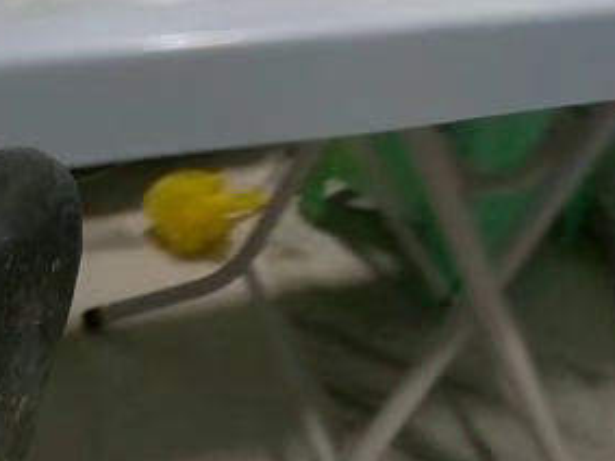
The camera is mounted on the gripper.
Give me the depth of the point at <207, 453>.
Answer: 1019 millimetres
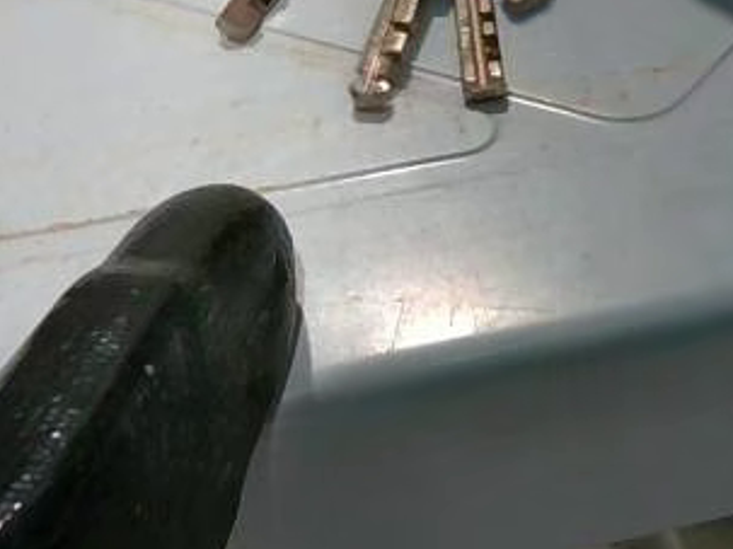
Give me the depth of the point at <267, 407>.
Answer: 98 millimetres
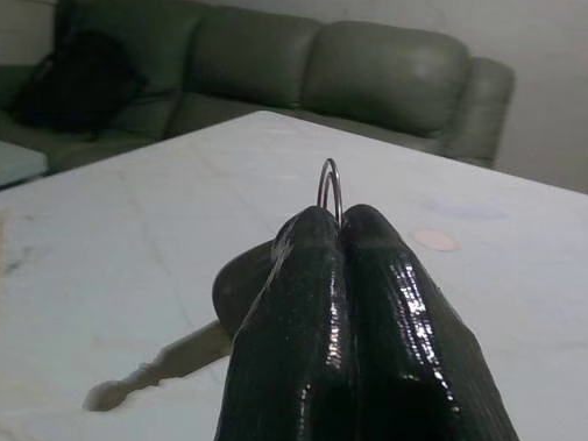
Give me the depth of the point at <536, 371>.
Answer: 315 millimetres
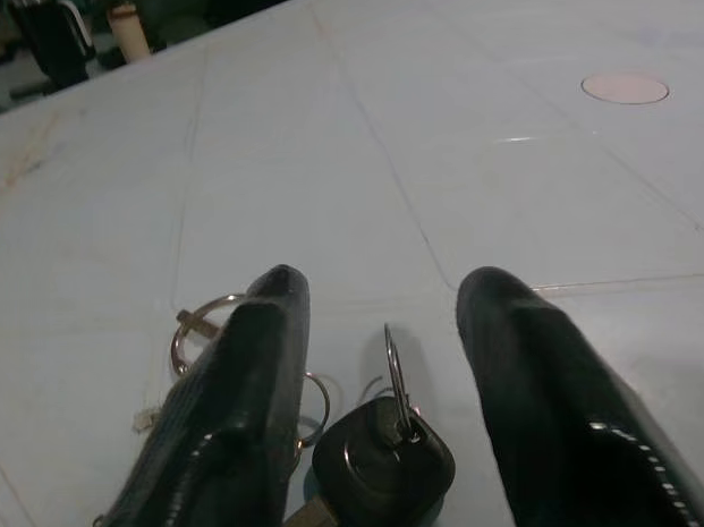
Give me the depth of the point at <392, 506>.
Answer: 104 millimetres
